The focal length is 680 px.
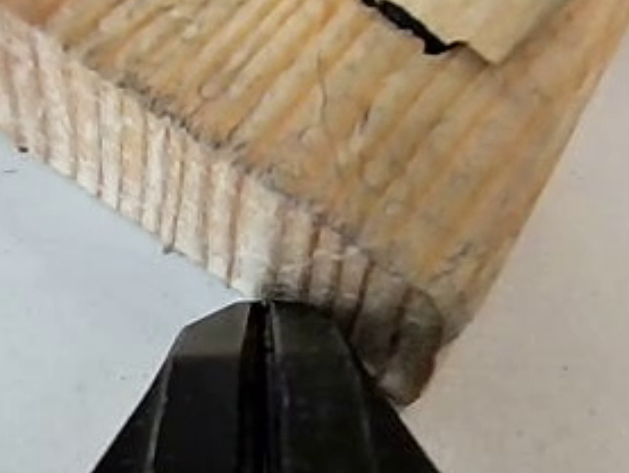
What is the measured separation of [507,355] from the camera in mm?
109

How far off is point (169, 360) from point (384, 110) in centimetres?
4.4

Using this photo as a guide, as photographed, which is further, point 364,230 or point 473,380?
point 473,380

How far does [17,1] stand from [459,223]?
0.210ft

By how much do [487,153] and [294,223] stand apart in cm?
2.9

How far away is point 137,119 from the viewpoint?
0.288 ft

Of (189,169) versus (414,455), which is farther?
(189,169)

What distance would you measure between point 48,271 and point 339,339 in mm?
51

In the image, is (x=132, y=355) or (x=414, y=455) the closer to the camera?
(x=414, y=455)

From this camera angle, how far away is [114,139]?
94 millimetres

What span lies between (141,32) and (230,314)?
4.1 centimetres

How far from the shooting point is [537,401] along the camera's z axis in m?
0.108

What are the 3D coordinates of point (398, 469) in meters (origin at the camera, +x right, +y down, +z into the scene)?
(0.008, 0.022, 0.064)

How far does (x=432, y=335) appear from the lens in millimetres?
87

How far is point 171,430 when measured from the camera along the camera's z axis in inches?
2.57

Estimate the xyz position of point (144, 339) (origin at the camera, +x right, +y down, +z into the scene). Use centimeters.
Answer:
(-2.5, 1.5, 9.9)

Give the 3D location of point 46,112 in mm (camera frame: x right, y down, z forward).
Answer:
(-39, -18, 98)

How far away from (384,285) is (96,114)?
45mm

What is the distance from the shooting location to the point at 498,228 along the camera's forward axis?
0.091 metres

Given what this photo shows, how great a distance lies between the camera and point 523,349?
11.1cm

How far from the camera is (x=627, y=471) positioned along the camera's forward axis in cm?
10.7
